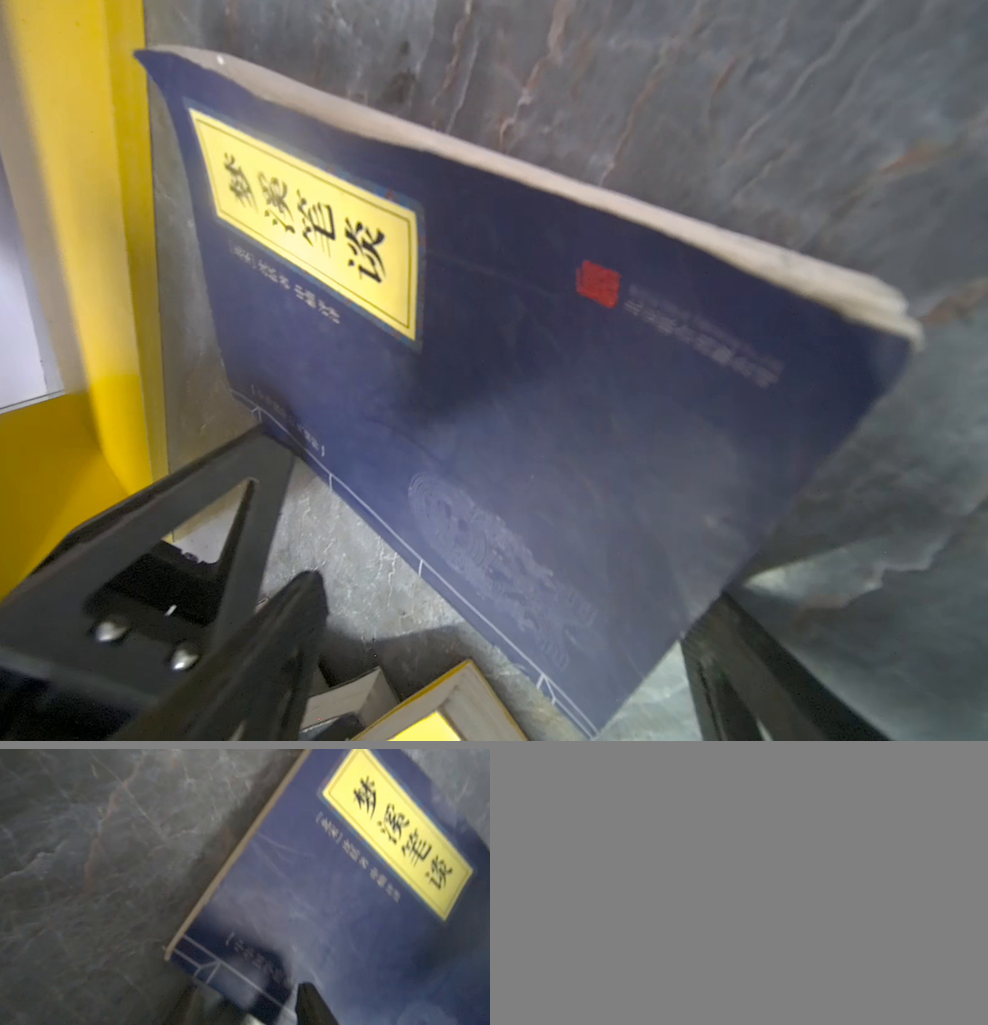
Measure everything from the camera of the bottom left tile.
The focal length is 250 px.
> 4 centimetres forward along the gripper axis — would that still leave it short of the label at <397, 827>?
Yes.
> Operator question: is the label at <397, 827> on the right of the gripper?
Yes.
